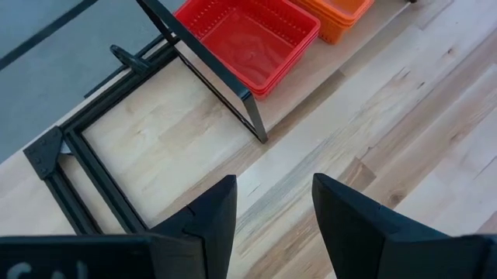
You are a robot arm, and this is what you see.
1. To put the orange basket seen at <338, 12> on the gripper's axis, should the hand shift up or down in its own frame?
Up
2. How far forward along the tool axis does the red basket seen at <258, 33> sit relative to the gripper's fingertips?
12.2 inches
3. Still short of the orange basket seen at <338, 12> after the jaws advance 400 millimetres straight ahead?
No
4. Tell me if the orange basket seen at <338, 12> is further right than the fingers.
Yes
